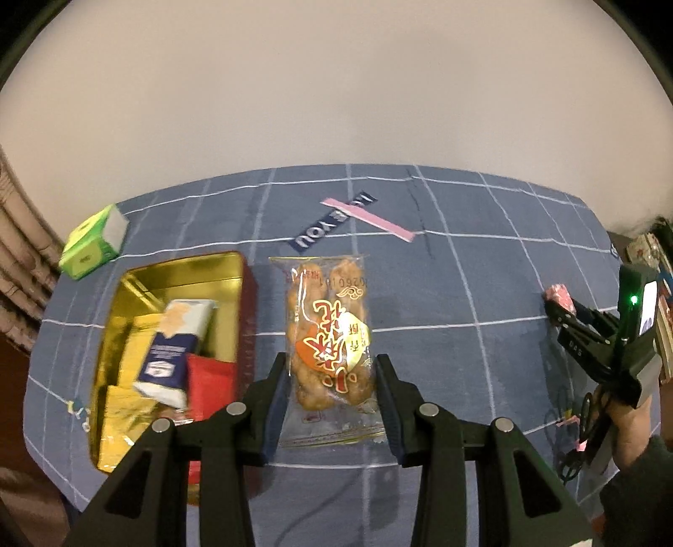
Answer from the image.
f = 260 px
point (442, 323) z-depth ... 24.2 centimetres
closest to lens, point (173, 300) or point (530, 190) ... Point (173, 300)
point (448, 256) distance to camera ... 28.5 centimetres
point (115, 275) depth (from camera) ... 30.2 centimetres
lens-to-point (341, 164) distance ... 39.8 centimetres
